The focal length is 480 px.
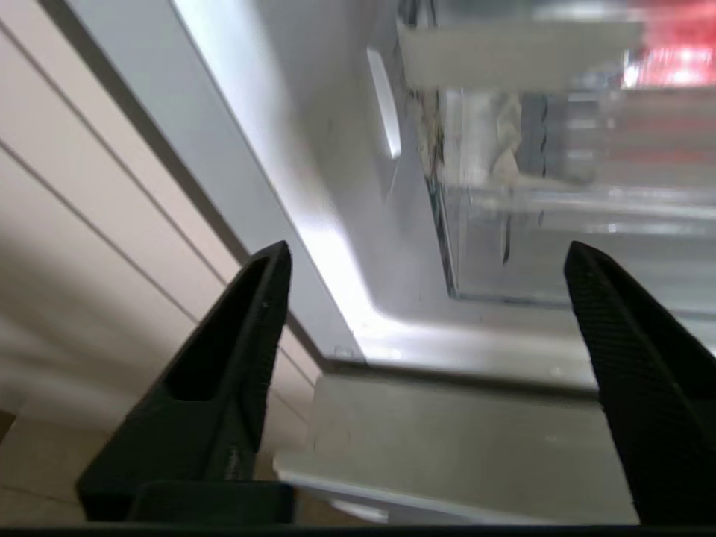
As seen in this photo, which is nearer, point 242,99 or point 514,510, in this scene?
point 242,99

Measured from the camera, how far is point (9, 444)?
3.797 feet

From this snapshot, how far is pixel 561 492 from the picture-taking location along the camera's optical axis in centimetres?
22.6

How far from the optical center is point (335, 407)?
27.2 cm

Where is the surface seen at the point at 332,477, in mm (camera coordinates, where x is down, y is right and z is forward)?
(110, -13, 253)

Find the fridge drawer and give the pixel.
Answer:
(582, 223)

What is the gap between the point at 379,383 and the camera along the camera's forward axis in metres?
0.275

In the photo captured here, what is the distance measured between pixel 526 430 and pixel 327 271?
0.443 ft

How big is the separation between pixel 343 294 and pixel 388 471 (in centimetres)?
9.8

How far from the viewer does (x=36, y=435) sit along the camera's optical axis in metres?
1.144

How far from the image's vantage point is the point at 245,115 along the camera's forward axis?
14.7 cm

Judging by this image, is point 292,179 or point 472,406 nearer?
point 292,179

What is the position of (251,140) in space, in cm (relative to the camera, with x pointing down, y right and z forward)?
(-4.0, -3.3, 15.5)

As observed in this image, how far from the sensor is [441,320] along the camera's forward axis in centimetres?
23.3

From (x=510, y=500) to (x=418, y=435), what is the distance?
55 millimetres

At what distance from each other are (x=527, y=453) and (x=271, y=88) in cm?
20.8

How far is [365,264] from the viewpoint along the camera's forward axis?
0.218 m

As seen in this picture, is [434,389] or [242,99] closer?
[242,99]
